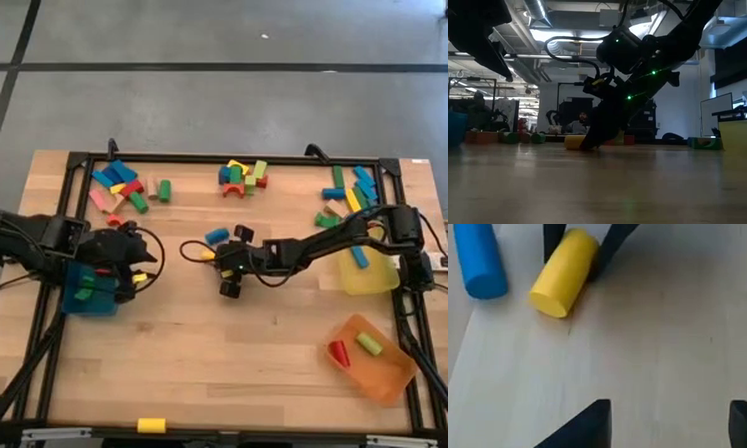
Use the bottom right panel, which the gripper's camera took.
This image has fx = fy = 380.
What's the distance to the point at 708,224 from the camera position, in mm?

309 millimeters.

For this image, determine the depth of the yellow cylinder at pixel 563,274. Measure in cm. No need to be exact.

26 centimeters.

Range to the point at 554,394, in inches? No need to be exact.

10 inches.

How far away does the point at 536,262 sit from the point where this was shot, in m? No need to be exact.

0.30 meters.

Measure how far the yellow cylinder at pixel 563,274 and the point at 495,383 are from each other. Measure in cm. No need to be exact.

9 centimeters.

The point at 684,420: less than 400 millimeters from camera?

Yep.

